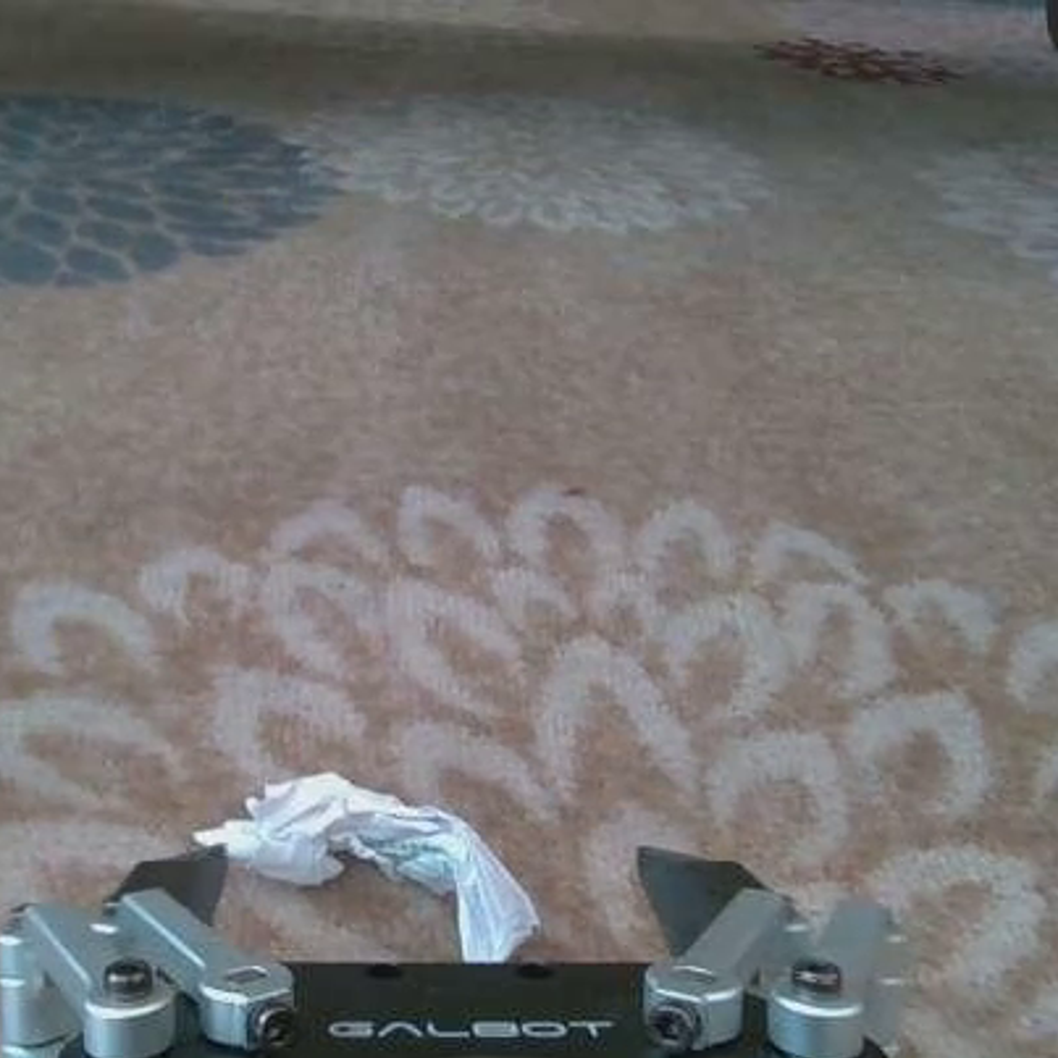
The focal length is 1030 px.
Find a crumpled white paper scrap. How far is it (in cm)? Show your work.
Location: (358, 841)
Opposite edges: (249, 800), (540, 920)
Size in pixels = sqrt((540 - 249)^2 + (920 - 800)^2) = 315 px
Actual size: about 7.3 cm
Depth = focal length * actual size / size in pixels = 1030 * 7.3 / 315 = 23.9 cm
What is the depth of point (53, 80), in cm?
80.2
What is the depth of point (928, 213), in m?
0.666
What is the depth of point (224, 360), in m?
0.448
